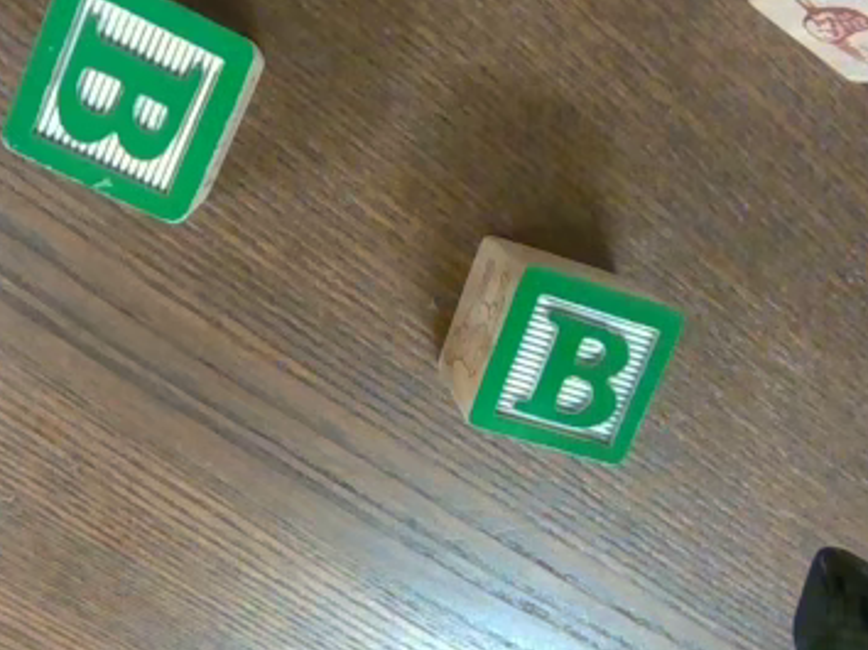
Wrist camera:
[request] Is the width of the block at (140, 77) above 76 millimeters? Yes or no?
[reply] No.
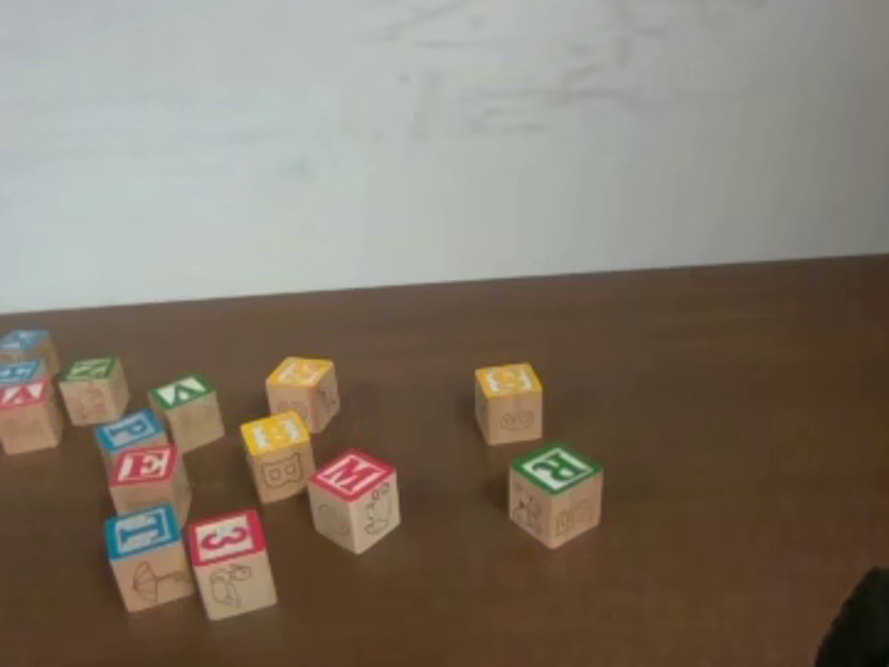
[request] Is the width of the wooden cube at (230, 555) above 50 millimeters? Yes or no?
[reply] No.
